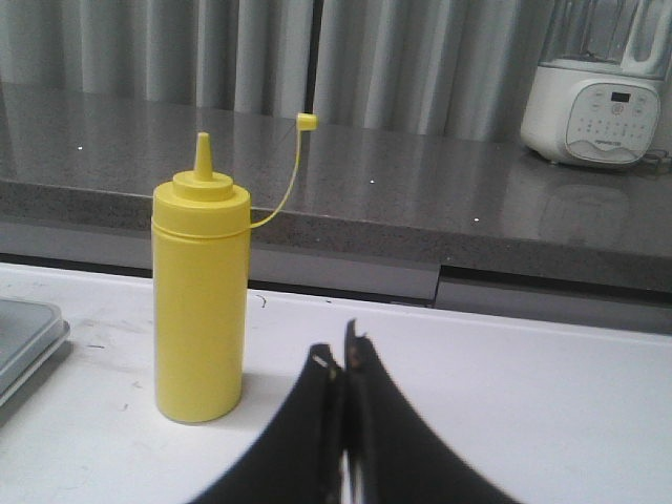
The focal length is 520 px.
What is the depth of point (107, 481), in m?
0.316
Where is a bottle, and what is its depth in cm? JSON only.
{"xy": [202, 209], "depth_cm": 30.9}
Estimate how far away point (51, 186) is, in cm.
52.7
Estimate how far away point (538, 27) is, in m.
1.059
